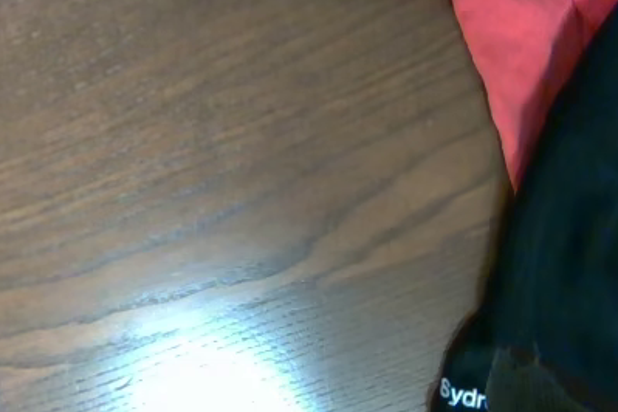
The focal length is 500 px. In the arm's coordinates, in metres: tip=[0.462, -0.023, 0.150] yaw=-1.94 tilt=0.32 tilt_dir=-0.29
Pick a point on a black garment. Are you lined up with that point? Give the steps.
Black garment: at (614, 240)
Spot straight below the gripper: (246, 242)
Gap right in the picture ≈ 0.169 m
Gap up in the picture ≈ 0.007 m
Picture right, in the arm's axes = (cos(yaw), sin(yaw)) = (cos(-1.94), sin(-1.94)) = (-0.361, -0.933)
Picture up, in the arm's axes = (-sin(yaw), cos(yaw)) = (0.933, -0.361)
Move = gap right × picture right + gap up × picture up = 0.169 × (-0.361, -0.933) + 0.007 × (0.933, -0.361) = (-0.054, -0.160) m
New position = tip + move = (0.462, -0.023) + (-0.054, -0.160) = (0.408, -0.183) m
Length of the move = √((-0.054)² + (-0.160)²) = 0.169 m
Lined up (within 0.02 m)? 0.169 ≥ 0.02, so no
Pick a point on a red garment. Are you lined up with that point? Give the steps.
Red garment: at (521, 24)
Spot straight below the gripper: (246, 242)
Gap right in the picture ≈ 0.122 m
Gap up in the picture ≈ 0.104 m
Picture right, in the arm's axes = (cos(yaw), sin(yaw)) = (cos(-1.94), sin(-1.94)) = (-0.361, -0.933)
Picture up, in the arm's axes = (-sin(yaw), cos(yaw)) = (0.933, -0.361)
Move = gap right × picture right + gap up × picture up = 0.122 × (-0.361, -0.933) + 0.104 × (0.933, -0.361) = (0.053, -0.151) m
New position = tip + move = (0.462, -0.023) + (0.053, -0.151) = (0.515, -0.174) m
Length of the move = √(0.053² + (-0.151)²) = 0.160 m
Lined up (within 0.02 m)? 0.160 ≥ 0.02, so no
